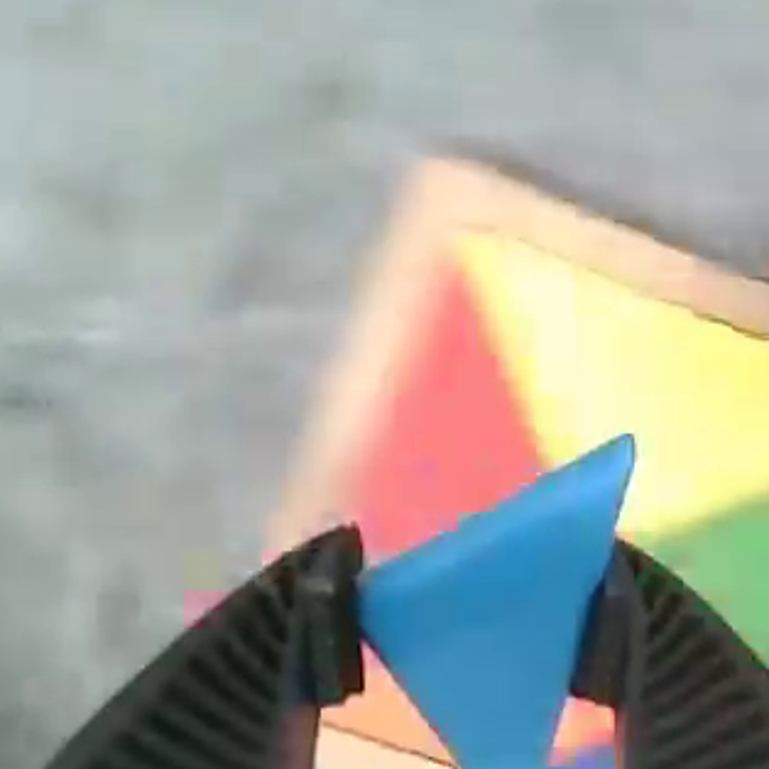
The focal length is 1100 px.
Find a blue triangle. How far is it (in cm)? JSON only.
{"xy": [473, 615], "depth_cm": 12.0}
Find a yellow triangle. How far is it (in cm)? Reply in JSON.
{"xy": [733, 412], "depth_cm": 21.6}
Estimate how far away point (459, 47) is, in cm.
21.0
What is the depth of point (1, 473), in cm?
22.4
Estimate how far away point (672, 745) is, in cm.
9.6
